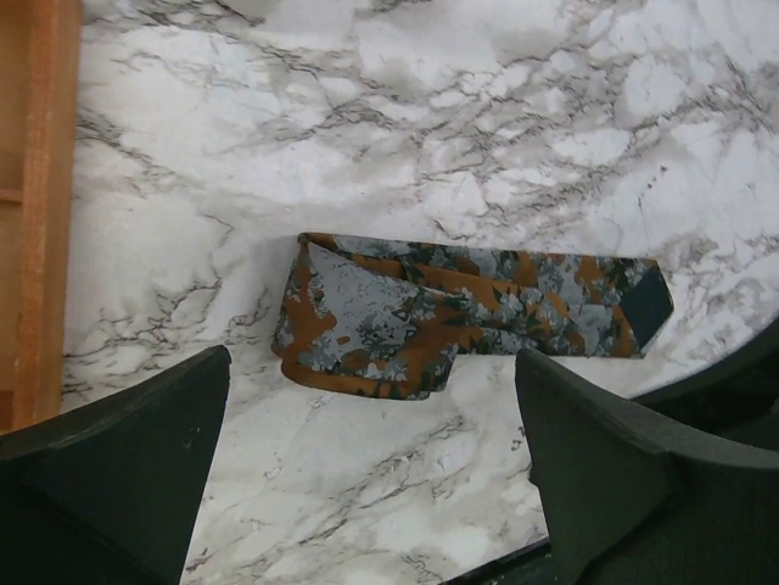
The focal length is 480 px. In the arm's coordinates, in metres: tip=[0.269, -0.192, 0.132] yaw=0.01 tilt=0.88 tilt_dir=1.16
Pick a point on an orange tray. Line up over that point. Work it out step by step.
Orange tray: pixel (39, 29)
Where the gripper would land: (303, 326)
Offset right in the picture ≈ -0.096 m
Offset up in the picture ≈ 0.117 m
Picture right, in the arm's axes = (cos(yaw), sin(yaw)) = (cos(0.01), sin(0.01)) = (1.000, 0.010)
Picture up, in the arm's axes = (-sin(yaw), cos(yaw)) = (-0.010, 1.000)
Move = offset right × picture right + offset up × picture up = -0.096 × (1.000, 0.010) + 0.117 × (-0.010, 1.000) = (-0.097, 0.116) m
Target = tip + move = (0.269, -0.192) + (-0.097, 0.116) = (0.172, -0.076) m
Distance to move = √((-0.097)² + 0.116²) = 0.151 m
Lined up to begin with (within 0.02 m)? 0.151 ≥ 0.02, so no
